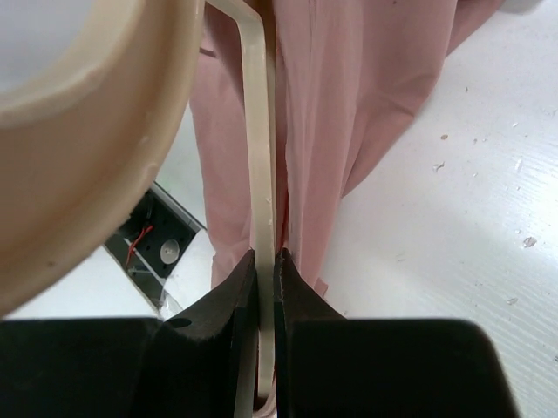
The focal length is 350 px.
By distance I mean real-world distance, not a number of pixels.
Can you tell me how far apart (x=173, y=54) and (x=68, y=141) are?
0.109ft

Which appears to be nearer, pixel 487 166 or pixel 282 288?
pixel 282 288

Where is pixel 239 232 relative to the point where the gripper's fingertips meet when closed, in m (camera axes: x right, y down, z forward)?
(-0.040, 0.004, 0.232)

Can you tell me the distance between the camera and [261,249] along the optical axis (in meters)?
0.121

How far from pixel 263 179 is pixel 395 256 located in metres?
0.221

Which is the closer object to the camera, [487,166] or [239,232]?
[487,166]

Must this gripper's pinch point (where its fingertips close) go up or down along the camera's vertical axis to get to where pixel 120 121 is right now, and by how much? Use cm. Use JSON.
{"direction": "up", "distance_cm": 3.9}

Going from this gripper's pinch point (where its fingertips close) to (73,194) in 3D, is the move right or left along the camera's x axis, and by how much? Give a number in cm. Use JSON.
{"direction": "left", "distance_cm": 3.9}

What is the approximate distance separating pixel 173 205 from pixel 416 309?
30.9 centimetres

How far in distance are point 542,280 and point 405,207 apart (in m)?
0.112

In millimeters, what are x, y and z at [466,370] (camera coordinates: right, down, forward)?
(17, 15, 32)

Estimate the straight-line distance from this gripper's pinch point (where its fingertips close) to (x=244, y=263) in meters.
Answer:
0.027

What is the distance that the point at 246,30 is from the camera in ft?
0.320

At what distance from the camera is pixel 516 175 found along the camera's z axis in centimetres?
27.0

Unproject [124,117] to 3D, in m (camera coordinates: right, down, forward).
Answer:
(-0.035, -0.021, 0.077)

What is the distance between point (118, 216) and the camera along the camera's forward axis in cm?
8.0

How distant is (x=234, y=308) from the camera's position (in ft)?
0.276

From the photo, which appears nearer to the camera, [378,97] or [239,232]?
[378,97]

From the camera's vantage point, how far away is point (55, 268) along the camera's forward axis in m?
0.070

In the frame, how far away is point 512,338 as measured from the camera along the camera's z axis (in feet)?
0.815

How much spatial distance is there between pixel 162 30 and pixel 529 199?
11.31 inches

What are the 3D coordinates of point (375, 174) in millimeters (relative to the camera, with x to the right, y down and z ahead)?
(89, -35, 326)

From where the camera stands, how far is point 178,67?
0.278 ft

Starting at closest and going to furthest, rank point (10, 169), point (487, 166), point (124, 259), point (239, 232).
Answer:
point (10, 169), point (487, 166), point (239, 232), point (124, 259)

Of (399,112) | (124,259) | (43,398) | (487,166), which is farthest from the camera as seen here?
(124,259)

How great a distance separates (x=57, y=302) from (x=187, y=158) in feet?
1.010

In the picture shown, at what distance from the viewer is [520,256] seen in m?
0.257
